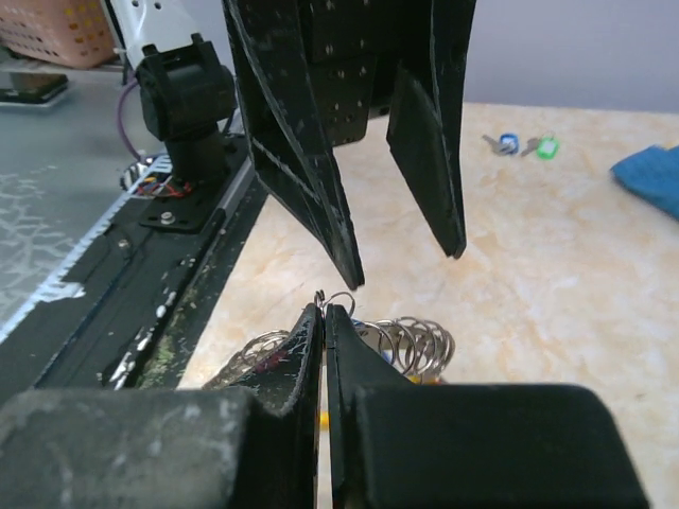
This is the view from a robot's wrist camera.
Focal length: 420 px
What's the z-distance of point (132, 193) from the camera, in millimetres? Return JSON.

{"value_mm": 484}

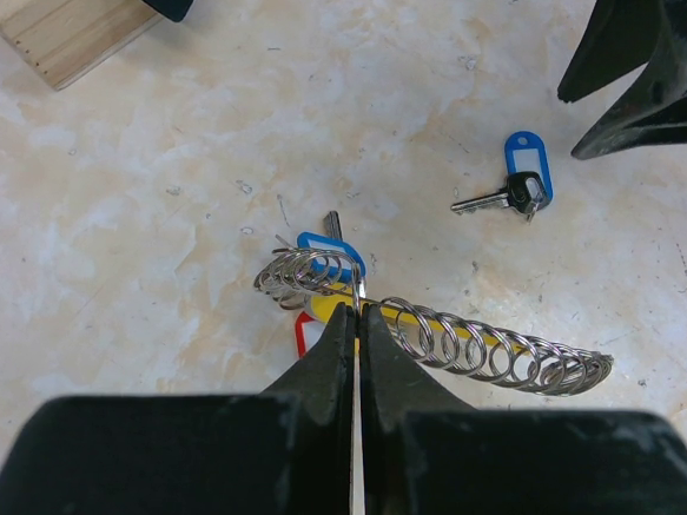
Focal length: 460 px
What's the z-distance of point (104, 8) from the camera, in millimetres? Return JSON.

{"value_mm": 249}

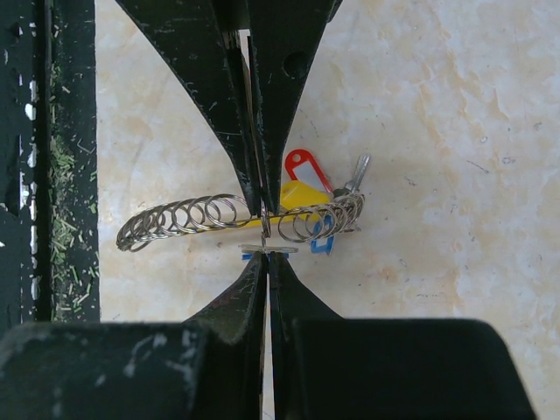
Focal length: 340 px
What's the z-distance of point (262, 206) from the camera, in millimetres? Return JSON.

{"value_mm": 156}

